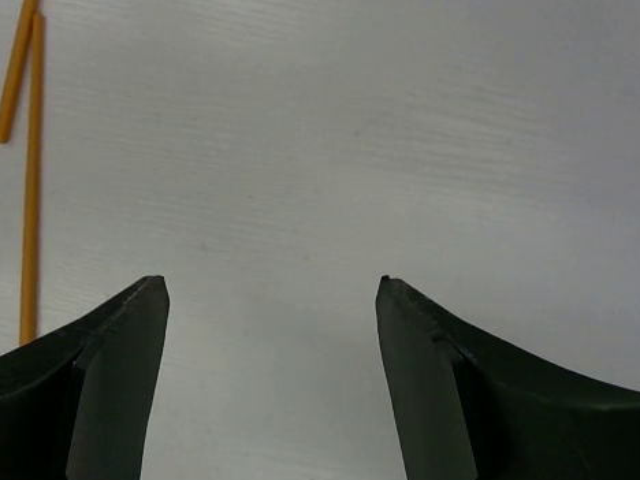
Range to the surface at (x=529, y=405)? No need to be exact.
roughly 0.06 m

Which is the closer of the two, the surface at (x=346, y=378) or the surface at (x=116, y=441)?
the surface at (x=116, y=441)

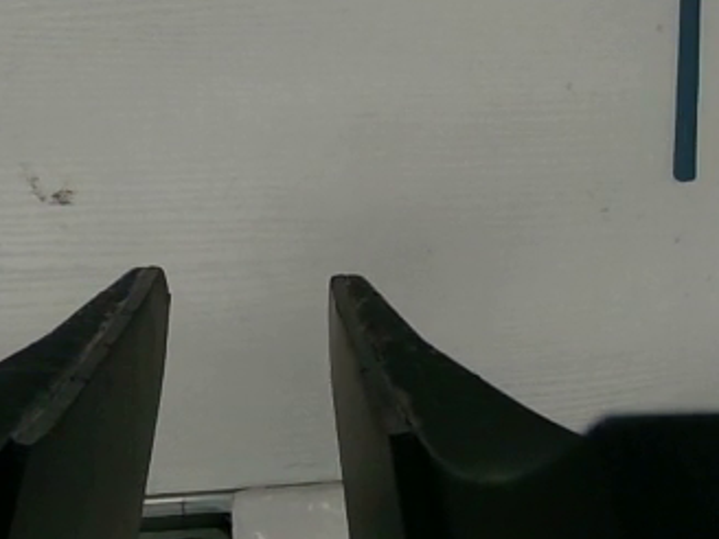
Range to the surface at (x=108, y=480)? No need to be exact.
roughly 0.10 m

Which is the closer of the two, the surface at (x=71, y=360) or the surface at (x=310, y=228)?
the surface at (x=71, y=360)

